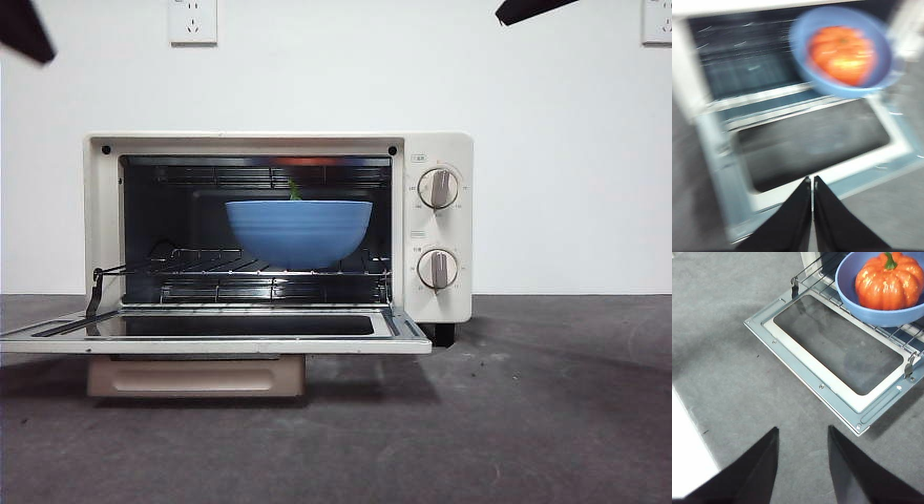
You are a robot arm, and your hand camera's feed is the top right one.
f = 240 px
Getting the TCP in line with the pumpkin at x=843, y=54 takes 38 millimeters to the right and 51 millimeters up.
